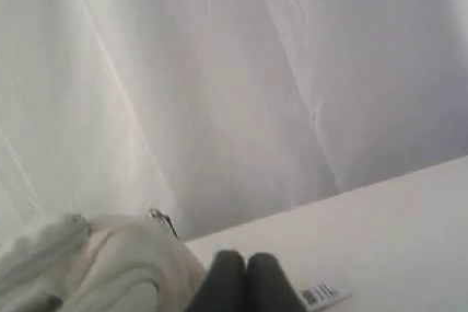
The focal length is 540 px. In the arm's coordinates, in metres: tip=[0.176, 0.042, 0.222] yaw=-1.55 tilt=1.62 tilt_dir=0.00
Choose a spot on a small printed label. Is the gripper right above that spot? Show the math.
Small printed label: at (324, 293)
Where the gripper would land: below the picture
Error right in the picture ≈ -0.012 m
Error up in the picture ≈ 0.362 m
Picture right, in the arm's axes = (cos(yaw), sin(yaw)) = (cos(-1.55), sin(-1.55)) = (0.021, -1.000)
Picture up, in the arm's axes = (-sin(yaw), cos(yaw)) = (1.000, 0.021)
Move = error right × picture right + error up × picture up = -0.012 × (0.021, -1.000) + 0.362 × (1.000, 0.021) = (0.362, 0.020) m
Goal = tip + move = (0.176, 0.042) + (0.362, 0.020) = (0.538, 0.062) m
Length of the move = √(0.362² + 0.020²) = 0.363 m
Lined up (within 0.02 m)? 0.363 ≥ 0.02, so no
